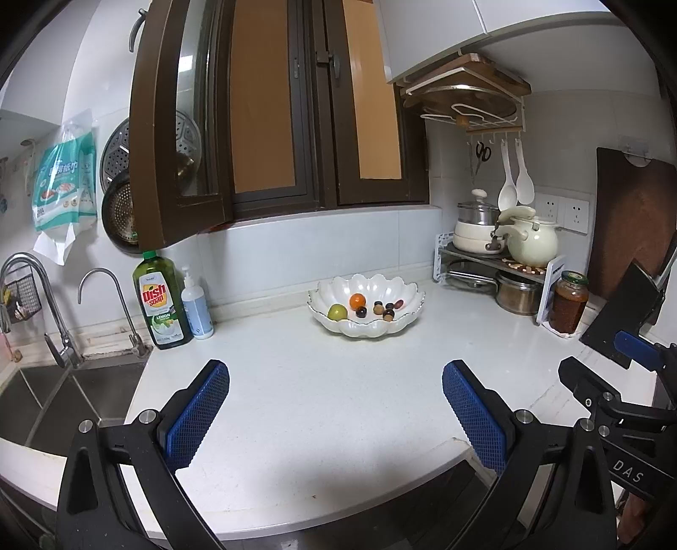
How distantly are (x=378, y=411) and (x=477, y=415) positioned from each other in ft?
1.071

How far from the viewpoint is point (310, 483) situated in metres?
0.255

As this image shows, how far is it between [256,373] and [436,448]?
0.349 metres

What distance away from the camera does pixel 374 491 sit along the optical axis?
0.238 metres

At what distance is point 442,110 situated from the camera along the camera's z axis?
547 millimetres

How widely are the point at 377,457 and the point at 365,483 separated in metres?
0.044

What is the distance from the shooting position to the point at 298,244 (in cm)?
70.5

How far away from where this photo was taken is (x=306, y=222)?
69.2 cm

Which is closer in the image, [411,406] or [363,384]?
[411,406]

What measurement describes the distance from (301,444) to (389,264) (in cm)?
63.0

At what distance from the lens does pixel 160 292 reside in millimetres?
505

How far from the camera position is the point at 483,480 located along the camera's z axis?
233 mm

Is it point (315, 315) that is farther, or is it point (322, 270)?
point (322, 270)

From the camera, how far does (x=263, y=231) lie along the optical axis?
0.660 m

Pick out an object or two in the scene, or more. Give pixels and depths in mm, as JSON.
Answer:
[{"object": "fruit bowl", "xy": [367, 328], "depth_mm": 511}]

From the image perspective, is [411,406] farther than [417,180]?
No

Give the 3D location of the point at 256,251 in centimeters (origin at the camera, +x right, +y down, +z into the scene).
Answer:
(-21.1, -9.5, 67.0)

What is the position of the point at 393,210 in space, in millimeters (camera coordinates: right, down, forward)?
(181, -238, 769)
